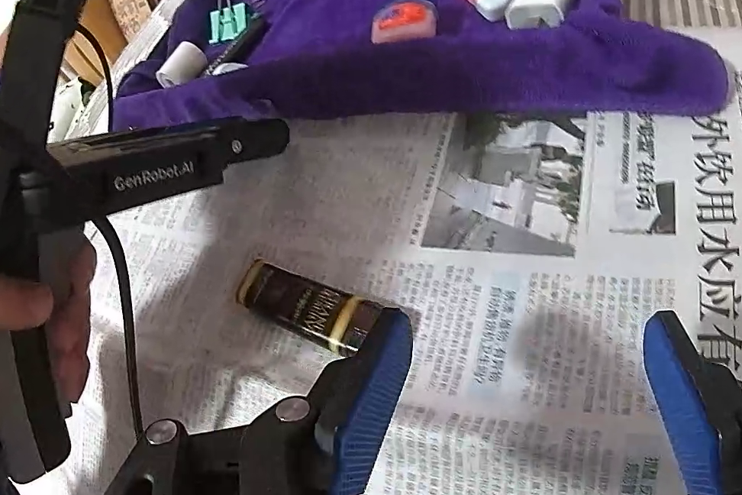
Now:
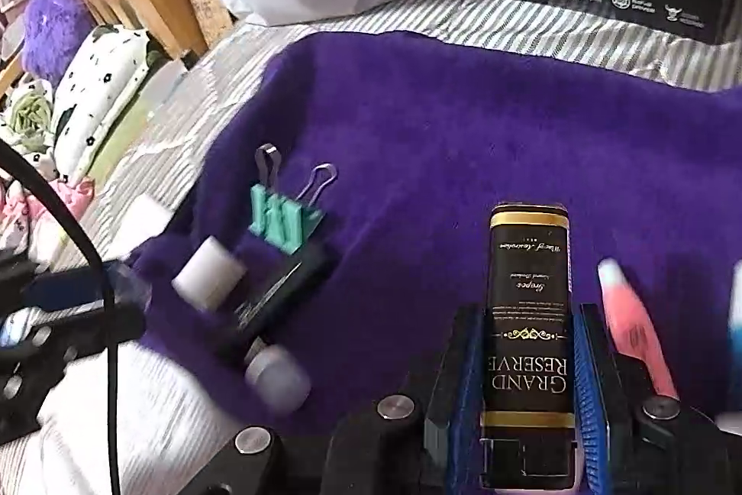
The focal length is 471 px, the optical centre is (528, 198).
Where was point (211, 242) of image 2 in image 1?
[184, 43]
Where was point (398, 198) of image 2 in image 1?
out of view
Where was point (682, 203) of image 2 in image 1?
out of view
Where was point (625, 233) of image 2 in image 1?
out of view
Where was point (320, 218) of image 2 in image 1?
[258, 16]
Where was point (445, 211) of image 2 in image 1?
out of view
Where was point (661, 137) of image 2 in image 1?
out of view
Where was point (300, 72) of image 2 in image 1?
out of view
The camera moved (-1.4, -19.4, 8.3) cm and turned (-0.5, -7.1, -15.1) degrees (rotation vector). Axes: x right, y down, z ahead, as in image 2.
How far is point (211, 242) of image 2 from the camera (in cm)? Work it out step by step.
Match in image 1: (184, 43)
Lens distortion: too large to triangulate
Depth by eye ≈ 20.1 cm
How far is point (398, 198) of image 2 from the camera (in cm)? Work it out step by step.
Match in image 1: out of view, so can't triangulate
Depth by eye ≈ 23.2 cm
